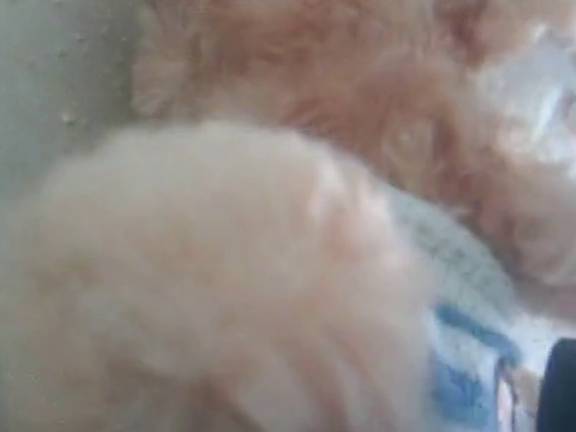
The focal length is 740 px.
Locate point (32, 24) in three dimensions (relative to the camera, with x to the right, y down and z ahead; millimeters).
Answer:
(-63, -47, 186)

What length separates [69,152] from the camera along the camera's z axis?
0.609ft

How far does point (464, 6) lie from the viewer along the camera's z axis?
16.7 centimetres

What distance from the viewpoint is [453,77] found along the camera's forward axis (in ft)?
0.532

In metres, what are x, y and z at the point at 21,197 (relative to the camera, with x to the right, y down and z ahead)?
(-0.061, -0.004, 0.173)

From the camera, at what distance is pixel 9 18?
0.182 meters

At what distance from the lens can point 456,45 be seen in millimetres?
165

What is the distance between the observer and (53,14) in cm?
19.2

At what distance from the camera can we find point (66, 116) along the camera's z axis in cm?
18.7

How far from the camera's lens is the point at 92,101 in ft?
0.636

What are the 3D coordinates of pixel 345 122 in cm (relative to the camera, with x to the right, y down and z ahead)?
(1.3, -2.0, 16.0)

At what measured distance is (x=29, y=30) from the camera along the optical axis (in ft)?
0.609
